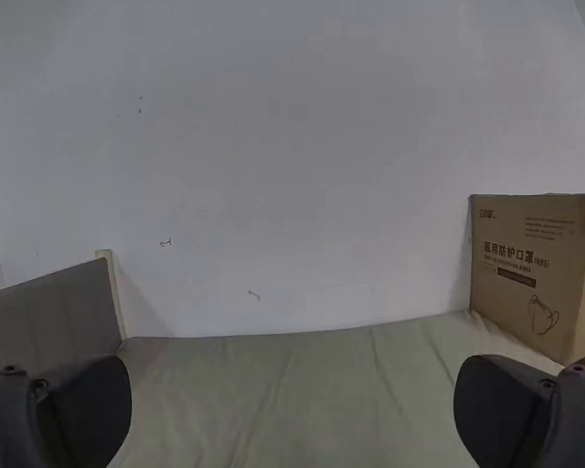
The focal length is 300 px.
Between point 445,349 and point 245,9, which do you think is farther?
point 245,9

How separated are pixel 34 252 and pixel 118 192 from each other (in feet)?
1.931

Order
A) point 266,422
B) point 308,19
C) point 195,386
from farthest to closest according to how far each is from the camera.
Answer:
1. point 308,19
2. point 195,386
3. point 266,422

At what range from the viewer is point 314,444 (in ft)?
1.724

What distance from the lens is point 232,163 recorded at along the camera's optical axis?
1069 mm

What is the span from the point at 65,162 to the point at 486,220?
1777mm

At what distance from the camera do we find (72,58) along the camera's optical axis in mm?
968

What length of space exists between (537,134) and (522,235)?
2.352 feet

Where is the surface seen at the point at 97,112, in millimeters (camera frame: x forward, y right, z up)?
(1014, -830, 510)

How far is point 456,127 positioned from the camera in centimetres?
107.5

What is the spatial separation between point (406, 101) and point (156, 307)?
1.317 m

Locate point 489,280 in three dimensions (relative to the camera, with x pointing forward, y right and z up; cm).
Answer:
(100.8, 78.2, -19.1)

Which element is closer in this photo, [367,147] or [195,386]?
[195,386]

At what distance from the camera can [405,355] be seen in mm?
853

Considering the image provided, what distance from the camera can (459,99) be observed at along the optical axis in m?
1.061

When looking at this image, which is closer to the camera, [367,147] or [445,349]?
[445,349]

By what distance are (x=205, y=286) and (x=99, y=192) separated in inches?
23.36

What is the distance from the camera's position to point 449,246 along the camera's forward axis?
112.8cm

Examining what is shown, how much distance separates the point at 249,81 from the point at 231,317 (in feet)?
3.036

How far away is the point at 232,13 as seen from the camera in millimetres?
1001

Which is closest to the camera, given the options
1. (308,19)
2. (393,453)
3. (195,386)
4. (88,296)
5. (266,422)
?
(393,453)

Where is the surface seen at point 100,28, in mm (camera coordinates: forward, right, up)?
(964, -898, 944)

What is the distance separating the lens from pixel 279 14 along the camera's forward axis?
100.9 centimetres
